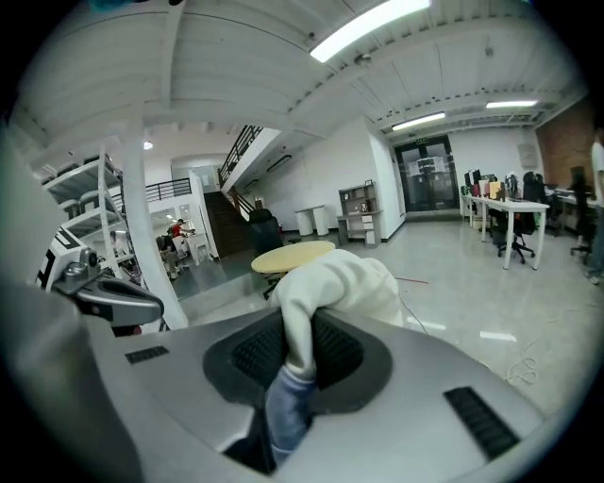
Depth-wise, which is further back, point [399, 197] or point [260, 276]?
point [399, 197]
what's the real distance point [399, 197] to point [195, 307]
544 centimetres
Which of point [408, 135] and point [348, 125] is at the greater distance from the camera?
point [408, 135]
